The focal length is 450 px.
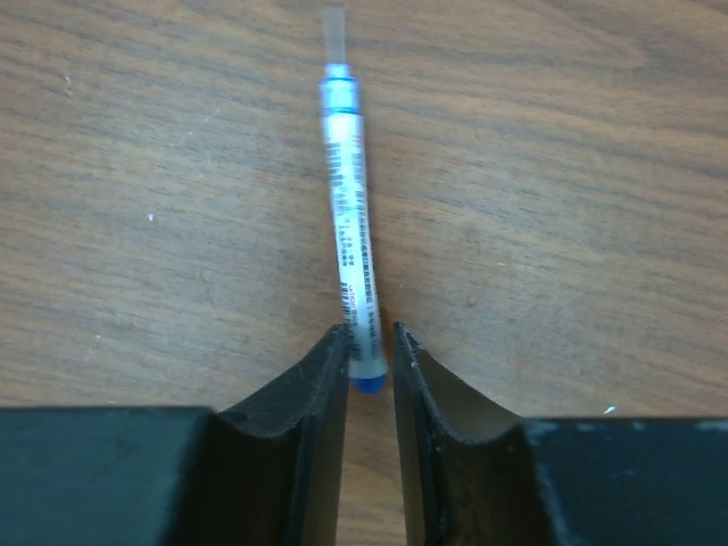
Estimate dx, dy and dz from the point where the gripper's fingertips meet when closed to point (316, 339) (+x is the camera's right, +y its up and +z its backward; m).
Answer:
(-0.019, -0.004, -0.012)

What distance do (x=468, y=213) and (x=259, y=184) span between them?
0.072 meters

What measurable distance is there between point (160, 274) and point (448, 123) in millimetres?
113

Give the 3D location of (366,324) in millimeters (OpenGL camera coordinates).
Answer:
(-2, -15, -148)

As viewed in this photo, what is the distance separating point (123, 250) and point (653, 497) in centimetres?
16.6

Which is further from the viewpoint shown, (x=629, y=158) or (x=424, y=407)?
(x=629, y=158)

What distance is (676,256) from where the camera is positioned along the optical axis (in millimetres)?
159

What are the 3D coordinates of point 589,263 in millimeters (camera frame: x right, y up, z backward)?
(77, 6, -159)

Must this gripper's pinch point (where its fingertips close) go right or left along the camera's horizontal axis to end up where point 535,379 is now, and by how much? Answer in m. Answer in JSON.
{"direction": "right", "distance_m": 0.062}

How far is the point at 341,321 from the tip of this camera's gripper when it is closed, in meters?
0.015

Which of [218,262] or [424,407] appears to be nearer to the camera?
[424,407]

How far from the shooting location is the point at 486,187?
154 millimetres

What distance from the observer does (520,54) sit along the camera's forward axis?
147 millimetres

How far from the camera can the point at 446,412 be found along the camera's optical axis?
0.079 metres

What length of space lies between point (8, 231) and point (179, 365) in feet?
0.243

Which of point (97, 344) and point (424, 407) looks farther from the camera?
point (97, 344)

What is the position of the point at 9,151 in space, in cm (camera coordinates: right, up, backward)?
(-12.2, 4.3, -14.9)

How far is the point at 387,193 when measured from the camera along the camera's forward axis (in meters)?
0.154

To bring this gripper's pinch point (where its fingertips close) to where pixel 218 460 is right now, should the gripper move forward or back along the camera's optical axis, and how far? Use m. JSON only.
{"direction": "back", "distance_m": 0.108}

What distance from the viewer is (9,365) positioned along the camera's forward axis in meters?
0.161

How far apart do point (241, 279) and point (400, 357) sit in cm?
6.4

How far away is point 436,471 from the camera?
6.8cm

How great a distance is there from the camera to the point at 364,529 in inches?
6.88

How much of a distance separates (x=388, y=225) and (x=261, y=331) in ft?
0.194

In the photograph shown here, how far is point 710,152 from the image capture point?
0.153 metres
